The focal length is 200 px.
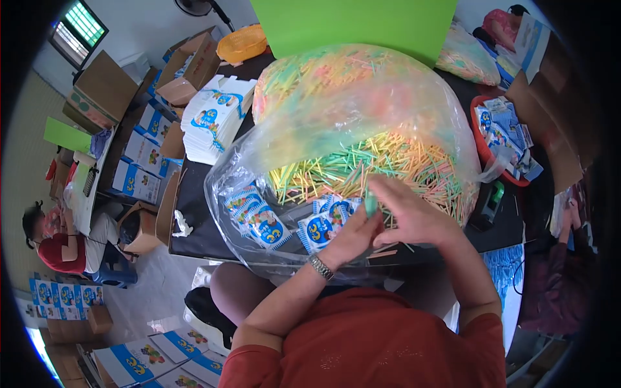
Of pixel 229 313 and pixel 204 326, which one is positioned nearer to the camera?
pixel 229 313

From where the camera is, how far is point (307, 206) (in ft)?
1.476

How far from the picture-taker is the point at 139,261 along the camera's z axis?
45.32 inches

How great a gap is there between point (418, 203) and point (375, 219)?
0.082 m

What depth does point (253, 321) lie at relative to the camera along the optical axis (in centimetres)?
27.5

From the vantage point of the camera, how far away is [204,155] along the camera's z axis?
1.730 feet

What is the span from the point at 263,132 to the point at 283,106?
3.16 inches

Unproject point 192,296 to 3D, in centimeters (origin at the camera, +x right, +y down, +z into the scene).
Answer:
(-40.2, 35.1, 58.3)

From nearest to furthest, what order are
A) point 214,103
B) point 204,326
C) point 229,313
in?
point 229,313 → point 214,103 → point 204,326

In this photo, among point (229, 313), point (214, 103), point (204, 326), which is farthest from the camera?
point (204, 326)

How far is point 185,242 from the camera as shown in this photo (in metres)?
0.480

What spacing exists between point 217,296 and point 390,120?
55.9 centimetres

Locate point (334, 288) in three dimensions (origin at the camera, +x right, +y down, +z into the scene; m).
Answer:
(0.081, 0.228, 0.470)

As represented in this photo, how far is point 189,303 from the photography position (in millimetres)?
573

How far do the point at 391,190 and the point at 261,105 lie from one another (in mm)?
367

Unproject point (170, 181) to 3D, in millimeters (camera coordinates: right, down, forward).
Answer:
(-684, -98, 855)

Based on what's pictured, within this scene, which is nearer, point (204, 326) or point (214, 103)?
point (214, 103)

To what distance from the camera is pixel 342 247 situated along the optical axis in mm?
302

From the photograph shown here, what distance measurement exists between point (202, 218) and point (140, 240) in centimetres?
90.2

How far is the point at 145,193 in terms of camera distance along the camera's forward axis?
45.39 inches

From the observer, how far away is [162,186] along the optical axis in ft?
4.289

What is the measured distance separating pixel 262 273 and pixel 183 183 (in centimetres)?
36.9
